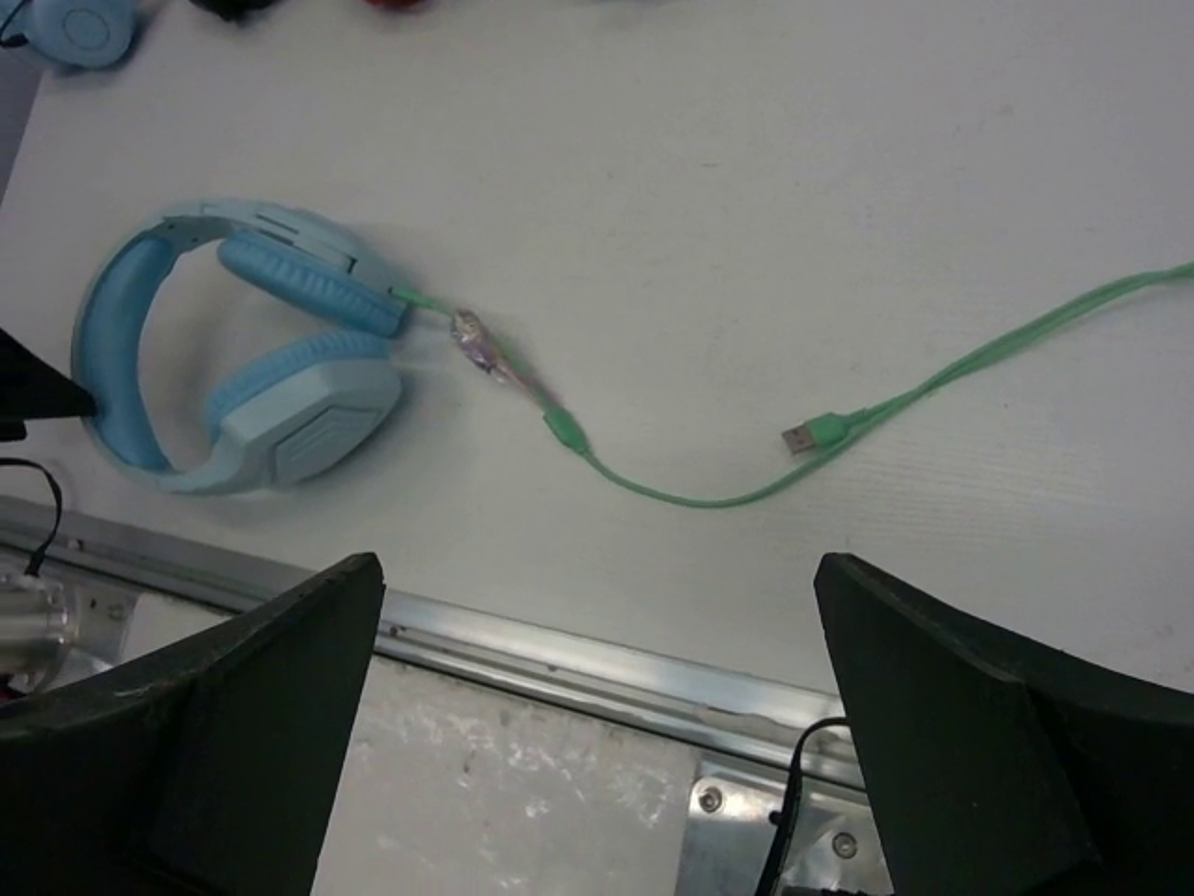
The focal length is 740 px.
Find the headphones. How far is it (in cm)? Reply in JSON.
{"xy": [301, 406], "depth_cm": 38.5}
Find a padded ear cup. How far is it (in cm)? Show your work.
Pixel: (280, 269)
Edge pixels: (224, 241), (397, 328)
Apparent span = √((397 − 224)² + (328 − 241)²) = 194 px
Physical span ≈ 10.8 cm
Distance from the camera = focal length × physical span / apparent span = 740 × 10.8 / 194 = 41.2 cm
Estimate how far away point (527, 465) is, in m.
0.420
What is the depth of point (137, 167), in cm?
61.9
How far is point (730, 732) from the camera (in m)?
0.349
